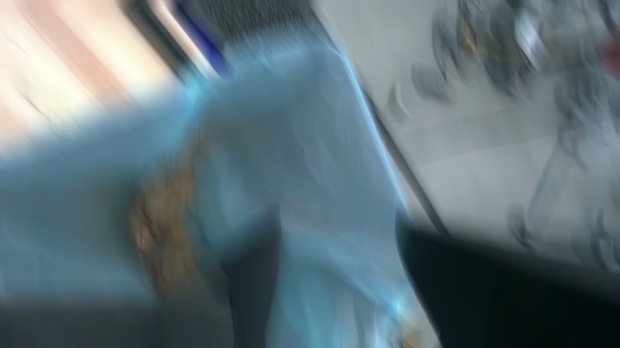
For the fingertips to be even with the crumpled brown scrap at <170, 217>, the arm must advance 16 centimetres.
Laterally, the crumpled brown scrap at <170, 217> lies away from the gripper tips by 14 centimetres to the left.
